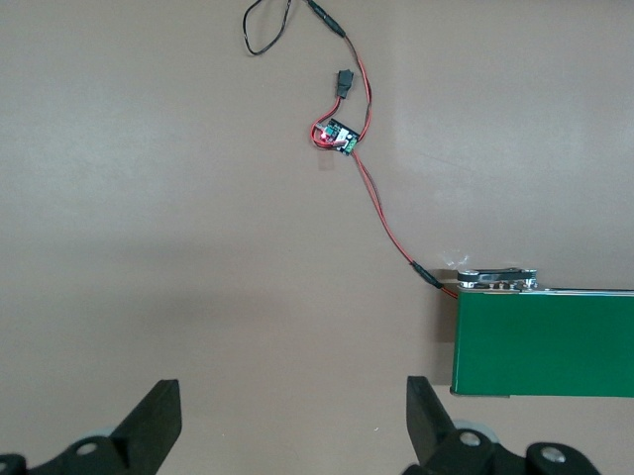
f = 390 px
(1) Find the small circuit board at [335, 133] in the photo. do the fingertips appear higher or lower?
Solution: lower
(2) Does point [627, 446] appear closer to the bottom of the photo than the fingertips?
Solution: yes
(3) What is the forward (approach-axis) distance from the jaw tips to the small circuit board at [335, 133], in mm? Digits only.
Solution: 404
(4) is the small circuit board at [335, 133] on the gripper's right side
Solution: yes
